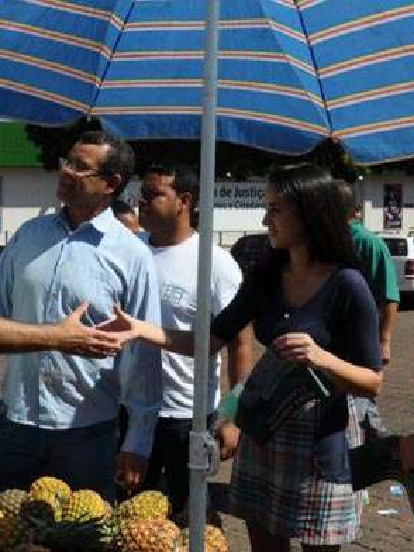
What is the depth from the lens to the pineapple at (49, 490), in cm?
330.5
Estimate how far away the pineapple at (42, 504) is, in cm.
318.6
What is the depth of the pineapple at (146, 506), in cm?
315.6
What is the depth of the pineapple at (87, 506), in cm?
320.3
